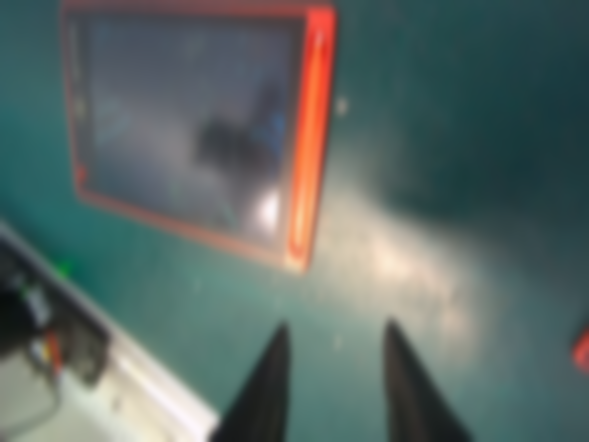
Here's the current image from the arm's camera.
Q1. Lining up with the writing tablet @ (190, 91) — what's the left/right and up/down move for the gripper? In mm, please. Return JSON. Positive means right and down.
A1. {"right_mm": -102, "down_mm": -64}

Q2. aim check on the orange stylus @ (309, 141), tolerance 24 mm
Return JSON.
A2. {"result": false}

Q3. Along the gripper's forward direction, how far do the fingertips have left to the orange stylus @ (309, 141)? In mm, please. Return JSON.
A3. {"result_mm": 90}

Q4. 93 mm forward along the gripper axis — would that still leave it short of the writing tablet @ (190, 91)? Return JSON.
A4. {"result": true}

